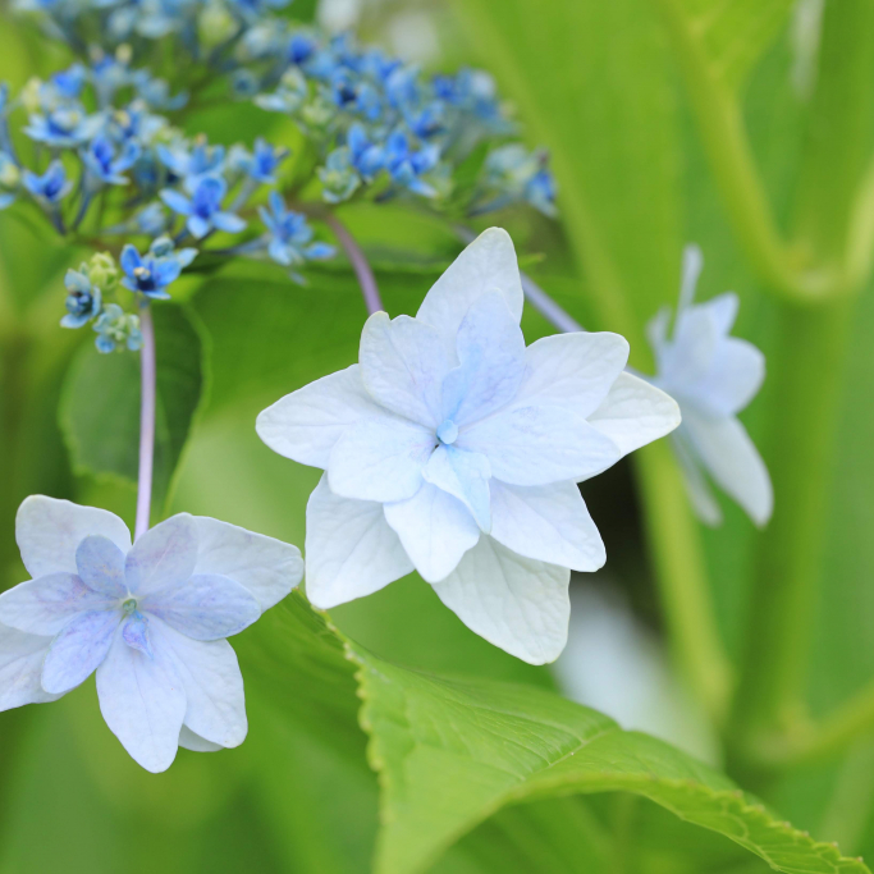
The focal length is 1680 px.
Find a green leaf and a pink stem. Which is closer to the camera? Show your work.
Green leaf: pixel (119, 401), depth ~ 22.5 cm
Pink stem: pixel (147, 425), depth ~ 20.3 cm
Depths: 20.3 < 22.5
Closer to the camera: pink stem
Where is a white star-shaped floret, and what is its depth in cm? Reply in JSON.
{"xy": [466, 452], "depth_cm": 19.6}
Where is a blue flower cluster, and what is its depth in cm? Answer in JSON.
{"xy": [124, 181], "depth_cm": 20.6}
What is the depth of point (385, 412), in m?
0.196
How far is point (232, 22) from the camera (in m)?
0.235
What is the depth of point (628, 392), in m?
0.198
